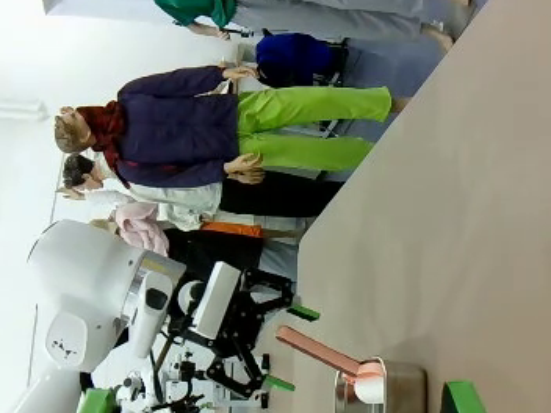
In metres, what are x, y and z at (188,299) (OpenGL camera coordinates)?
(-0.092, -0.097, -0.588)

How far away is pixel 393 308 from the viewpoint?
2.410ft

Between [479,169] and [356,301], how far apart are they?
15.27 inches

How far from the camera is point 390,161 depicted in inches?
32.42

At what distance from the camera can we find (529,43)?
1.605ft

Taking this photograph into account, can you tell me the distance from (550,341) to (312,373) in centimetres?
71.6

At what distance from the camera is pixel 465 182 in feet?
1.935

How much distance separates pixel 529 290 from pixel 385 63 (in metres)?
3.187

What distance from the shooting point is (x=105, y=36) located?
14.023 feet

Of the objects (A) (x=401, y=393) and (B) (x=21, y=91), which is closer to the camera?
(A) (x=401, y=393)

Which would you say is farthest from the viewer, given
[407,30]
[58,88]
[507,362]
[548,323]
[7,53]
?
[58,88]

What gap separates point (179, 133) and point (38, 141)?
3032mm

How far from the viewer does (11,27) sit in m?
4.118

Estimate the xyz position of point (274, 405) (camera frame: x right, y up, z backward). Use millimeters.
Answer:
(-6, -867, -2374)

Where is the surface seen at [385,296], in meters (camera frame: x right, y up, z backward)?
(0.152, -0.123, -0.766)

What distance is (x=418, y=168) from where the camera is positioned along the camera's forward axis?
2.365 ft

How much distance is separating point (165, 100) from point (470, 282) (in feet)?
7.362

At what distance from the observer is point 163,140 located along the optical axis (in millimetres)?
2604

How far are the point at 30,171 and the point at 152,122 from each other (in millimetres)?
2861

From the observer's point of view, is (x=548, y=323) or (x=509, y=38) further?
(x=509, y=38)

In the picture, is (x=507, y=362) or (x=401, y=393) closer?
(x=507, y=362)

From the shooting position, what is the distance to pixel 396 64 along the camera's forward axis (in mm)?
3249

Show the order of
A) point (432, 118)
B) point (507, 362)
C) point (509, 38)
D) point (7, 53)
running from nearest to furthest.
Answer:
point (507, 362) < point (509, 38) < point (432, 118) < point (7, 53)
